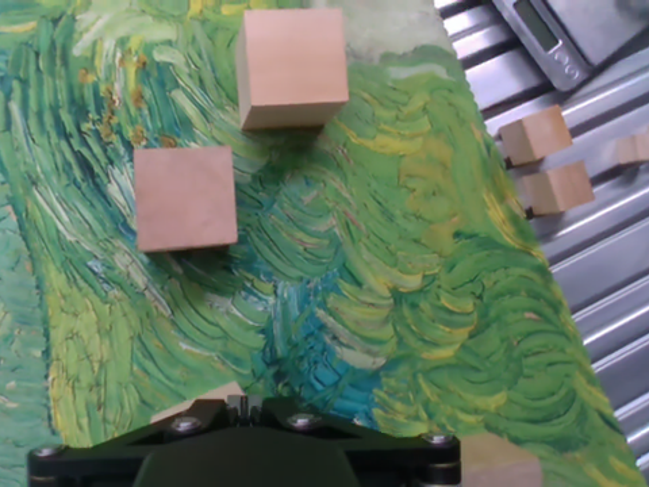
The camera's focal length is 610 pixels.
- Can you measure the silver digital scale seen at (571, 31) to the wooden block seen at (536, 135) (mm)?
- 86 millimeters
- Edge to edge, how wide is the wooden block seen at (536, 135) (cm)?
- 2.9 centimeters
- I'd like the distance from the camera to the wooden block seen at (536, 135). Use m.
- 0.419 meters
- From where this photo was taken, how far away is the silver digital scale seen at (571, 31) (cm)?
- 43.8 centimeters
